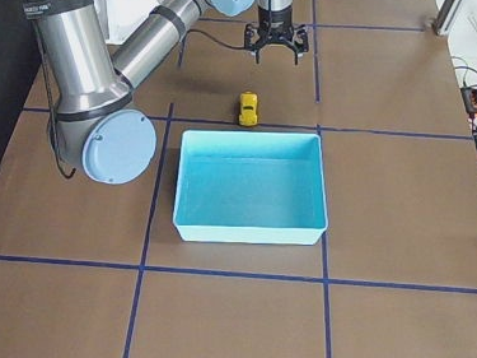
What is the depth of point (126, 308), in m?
0.976
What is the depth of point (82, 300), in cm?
98.4
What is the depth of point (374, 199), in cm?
111.8
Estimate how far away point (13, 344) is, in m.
0.935
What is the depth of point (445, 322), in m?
0.957
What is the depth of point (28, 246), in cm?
105.1
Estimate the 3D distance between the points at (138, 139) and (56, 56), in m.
0.164
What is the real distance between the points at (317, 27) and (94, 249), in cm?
91.6
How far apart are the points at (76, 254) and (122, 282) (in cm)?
12.5
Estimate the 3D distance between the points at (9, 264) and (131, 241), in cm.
26.6
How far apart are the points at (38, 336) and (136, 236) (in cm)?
27.4
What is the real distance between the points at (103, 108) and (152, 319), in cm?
50.5
